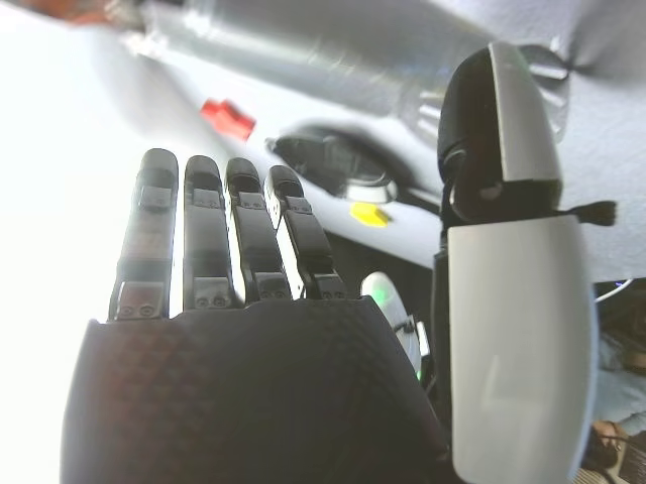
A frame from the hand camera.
1. Which object lies further away from the lens, the spot at 321,145 or the spot at 575,39?
As for the spot at 321,145 and the spot at 575,39, the farther away is the spot at 321,145.
2. Can you tell if the spot at 385,190 is more than 200 mm away from the camera? Yes or no?
yes
3. I'd like the distance from the camera to the spot at 335,137. (in mm)
Along the camera's viewing axis, the spot at 335,137 is 365 mm out.
